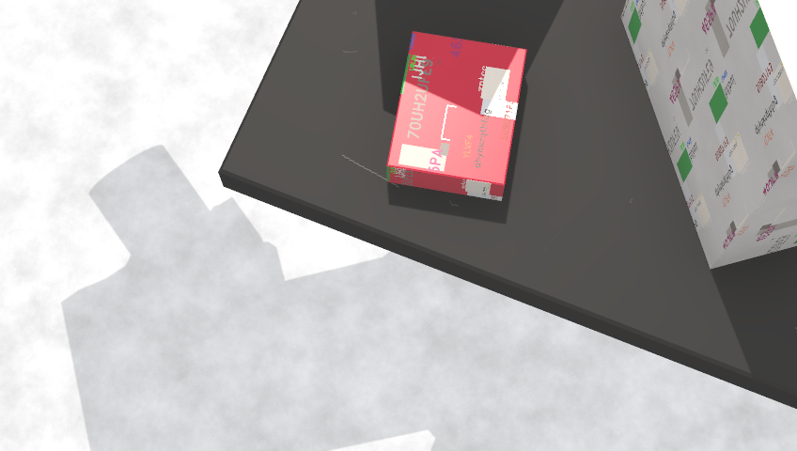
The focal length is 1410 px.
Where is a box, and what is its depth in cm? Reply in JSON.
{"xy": [456, 116], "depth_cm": 77.8}
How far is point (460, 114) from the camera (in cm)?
77.8
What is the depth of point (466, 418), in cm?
168.1
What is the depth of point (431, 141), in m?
0.773
